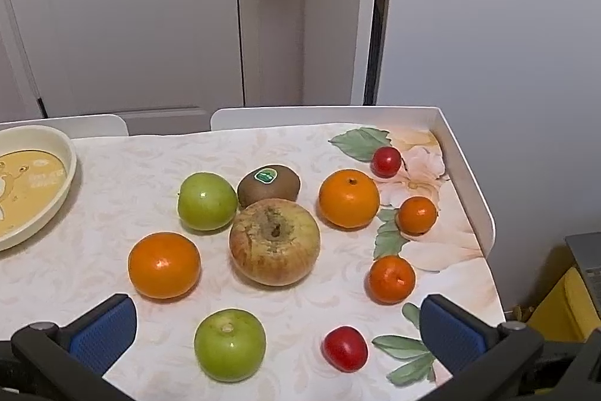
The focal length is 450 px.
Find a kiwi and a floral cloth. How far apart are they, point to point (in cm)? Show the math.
Kiwi: pixel (268, 184), depth ≈ 41.7 cm
Floral cloth: pixel (125, 184), depth ≈ 46.9 cm
Difference across the image ≈ 15.8 cm
Depth difference = 46.9 − 41.7 = 5.2 cm
Straight-line distance = √(difference across the image² + depth difference²) = √(15.8² + 5.2²) = 16.6 cm
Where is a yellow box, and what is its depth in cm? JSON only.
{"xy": [586, 318], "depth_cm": 68.9}
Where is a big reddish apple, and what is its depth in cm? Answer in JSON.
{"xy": [274, 240], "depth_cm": 34.5}
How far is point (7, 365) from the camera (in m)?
0.08
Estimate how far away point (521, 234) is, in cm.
82.3
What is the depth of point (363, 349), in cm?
31.3
